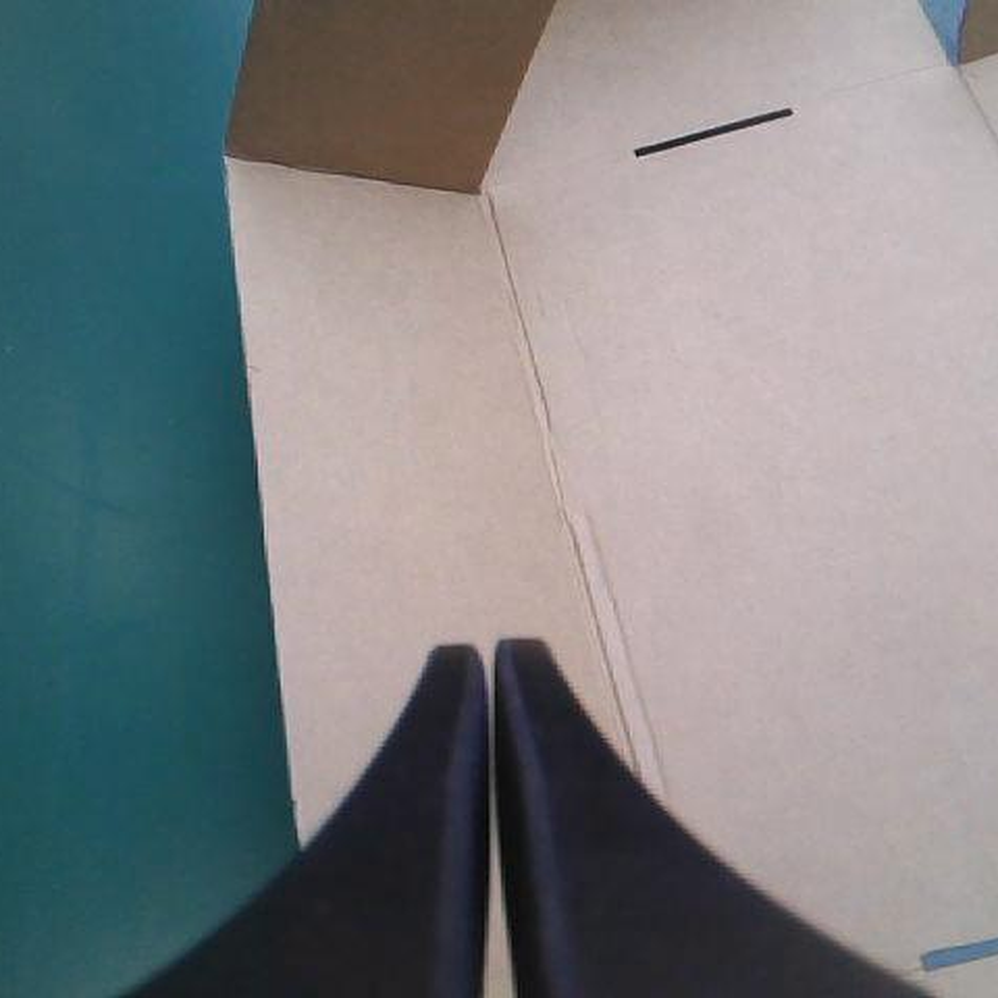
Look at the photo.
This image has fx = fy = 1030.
move needed by the fingertips to reach the teal-green cover located at (57,795), gripper frame
(Unit: centimeters) Format: JSON Positive means right and up and forward.
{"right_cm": -13.3, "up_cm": -14.7, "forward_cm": 16.8}

